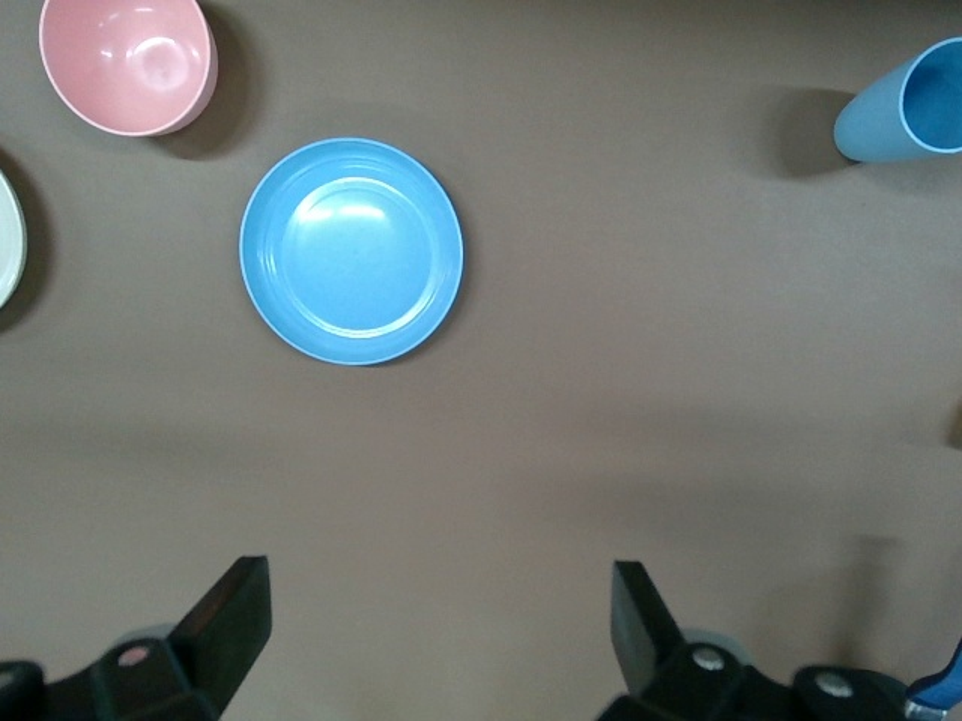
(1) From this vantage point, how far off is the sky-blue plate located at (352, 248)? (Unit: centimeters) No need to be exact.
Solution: 53 centimeters
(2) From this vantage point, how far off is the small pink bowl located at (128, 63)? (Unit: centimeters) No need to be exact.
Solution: 50 centimeters
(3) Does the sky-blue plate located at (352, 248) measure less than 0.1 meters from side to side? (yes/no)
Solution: no
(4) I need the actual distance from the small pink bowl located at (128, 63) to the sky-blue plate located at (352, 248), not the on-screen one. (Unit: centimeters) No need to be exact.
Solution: 24 centimeters
